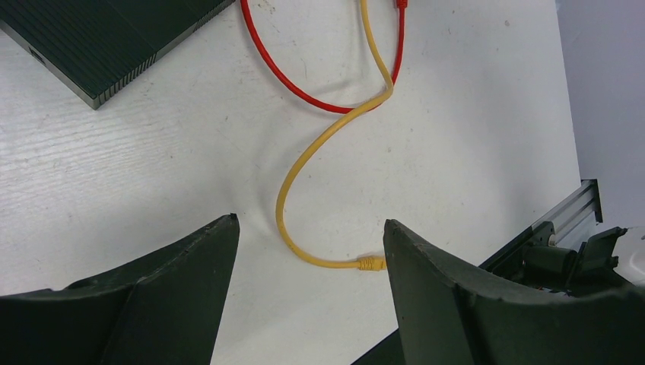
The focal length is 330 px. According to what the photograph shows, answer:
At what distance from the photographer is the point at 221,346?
260 mm

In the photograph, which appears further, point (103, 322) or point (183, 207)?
point (183, 207)

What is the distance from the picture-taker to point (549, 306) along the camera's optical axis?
4.1 centimetres

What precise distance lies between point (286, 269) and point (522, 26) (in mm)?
530

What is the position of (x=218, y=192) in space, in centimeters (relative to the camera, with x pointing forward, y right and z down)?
(26.0, -8.1, 0.5)

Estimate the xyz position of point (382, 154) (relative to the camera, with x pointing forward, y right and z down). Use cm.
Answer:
(35.4, 6.6, -3.4)

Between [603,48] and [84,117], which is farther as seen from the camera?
[603,48]

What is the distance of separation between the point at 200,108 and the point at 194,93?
11mm

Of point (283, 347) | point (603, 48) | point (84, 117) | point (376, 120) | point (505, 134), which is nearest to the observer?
point (84, 117)

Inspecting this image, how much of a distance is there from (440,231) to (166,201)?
31.2cm

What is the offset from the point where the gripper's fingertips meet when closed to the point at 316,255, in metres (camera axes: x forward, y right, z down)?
(0.159, 0.001, 0.048)

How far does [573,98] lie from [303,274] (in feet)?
2.156

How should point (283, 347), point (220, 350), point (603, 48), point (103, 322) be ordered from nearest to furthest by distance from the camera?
point (103, 322), point (220, 350), point (283, 347), point (603, 48)

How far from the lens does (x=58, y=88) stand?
8.13 inches

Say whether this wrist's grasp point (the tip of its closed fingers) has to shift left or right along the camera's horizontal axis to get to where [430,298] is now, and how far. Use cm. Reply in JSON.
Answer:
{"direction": "right", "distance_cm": 3.4}

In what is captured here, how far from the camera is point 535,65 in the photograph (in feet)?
1.768

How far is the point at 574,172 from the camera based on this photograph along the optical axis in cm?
61.9

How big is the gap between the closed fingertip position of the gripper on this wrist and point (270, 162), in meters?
0.145

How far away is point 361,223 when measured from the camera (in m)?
0.338

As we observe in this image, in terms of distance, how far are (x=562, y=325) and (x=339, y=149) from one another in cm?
28.6

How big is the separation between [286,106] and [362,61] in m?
0.105

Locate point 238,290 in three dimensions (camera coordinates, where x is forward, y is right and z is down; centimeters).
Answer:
(26.8, -6.7, 8.5)

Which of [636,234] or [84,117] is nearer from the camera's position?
[84,117]

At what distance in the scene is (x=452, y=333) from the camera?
0.233ft

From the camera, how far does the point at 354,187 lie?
1.093 ft

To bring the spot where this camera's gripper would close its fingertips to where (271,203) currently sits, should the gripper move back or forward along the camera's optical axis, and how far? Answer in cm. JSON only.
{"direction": "forward", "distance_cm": 13.5}

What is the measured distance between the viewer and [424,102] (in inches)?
15.41
